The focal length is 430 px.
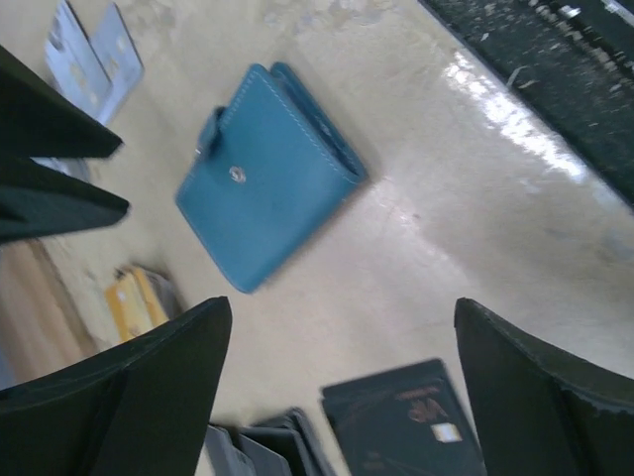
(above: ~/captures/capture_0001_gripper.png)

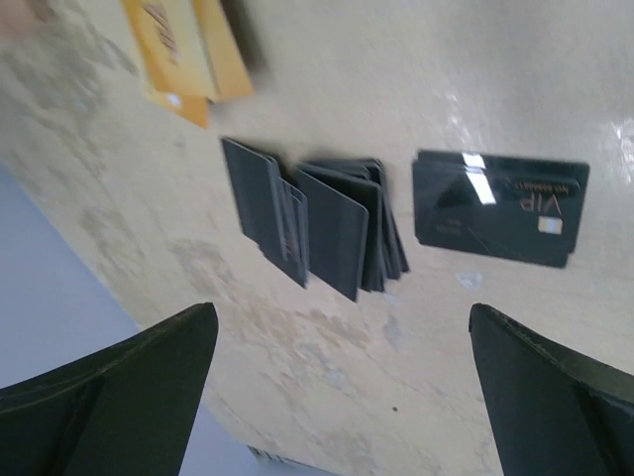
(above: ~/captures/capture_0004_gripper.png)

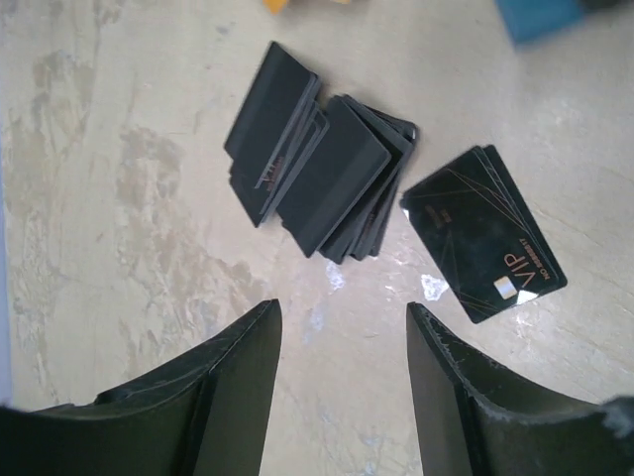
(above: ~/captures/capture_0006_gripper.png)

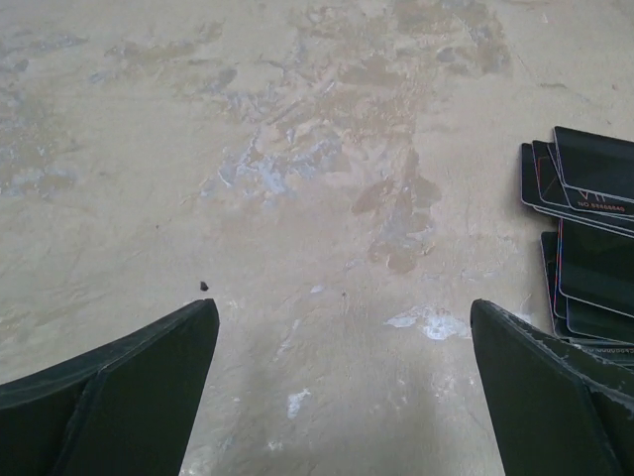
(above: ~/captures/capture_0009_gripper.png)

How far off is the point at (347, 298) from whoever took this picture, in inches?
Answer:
7.9 inches from the camera.
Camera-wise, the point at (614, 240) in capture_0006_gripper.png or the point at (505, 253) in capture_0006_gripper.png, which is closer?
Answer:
The point at (614, 240) in capture_0006_gripper.png is nearer.
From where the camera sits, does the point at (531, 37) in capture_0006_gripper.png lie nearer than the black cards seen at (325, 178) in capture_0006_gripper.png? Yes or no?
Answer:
yes
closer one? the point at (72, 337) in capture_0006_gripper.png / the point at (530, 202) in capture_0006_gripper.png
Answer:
The point at (530, 202) in capture_0006_gripper.png is the nearer one.
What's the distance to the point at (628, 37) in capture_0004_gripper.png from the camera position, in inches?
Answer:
Looks like 5.9 inches.
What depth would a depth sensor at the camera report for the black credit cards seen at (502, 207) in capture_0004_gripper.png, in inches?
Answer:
Around 8.5 inches.
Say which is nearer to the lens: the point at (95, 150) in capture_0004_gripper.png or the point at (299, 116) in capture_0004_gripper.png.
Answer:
Closer: the point at (299, 116) in capture_0004_gripper.png
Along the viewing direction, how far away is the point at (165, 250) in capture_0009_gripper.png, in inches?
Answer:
The point at (165, 250) in capture_0009_gripper.png sits about 8.5 inches away.
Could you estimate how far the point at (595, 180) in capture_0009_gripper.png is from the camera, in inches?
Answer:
It's 8.3 inches away.
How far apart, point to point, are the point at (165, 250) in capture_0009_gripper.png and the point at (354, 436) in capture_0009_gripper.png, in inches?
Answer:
Roughly 4.9 inches in a straight line.
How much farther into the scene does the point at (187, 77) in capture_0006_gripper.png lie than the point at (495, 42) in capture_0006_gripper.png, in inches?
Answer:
I'd say 5.1 inches.
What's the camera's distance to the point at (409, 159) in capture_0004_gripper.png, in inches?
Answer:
About 9.2 inches.
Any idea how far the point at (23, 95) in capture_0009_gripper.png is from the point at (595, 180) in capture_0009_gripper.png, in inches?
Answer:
Close to 12.8 inches.
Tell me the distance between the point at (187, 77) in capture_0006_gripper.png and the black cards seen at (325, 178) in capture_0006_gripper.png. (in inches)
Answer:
roughly 6.3 inches
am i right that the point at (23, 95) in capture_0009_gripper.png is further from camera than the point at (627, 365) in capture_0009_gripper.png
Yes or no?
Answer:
yes
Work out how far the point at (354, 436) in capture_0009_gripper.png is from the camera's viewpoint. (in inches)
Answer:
The camera is 6.9 inches from the point at (354, 436) in capture_0009_gripper.png.
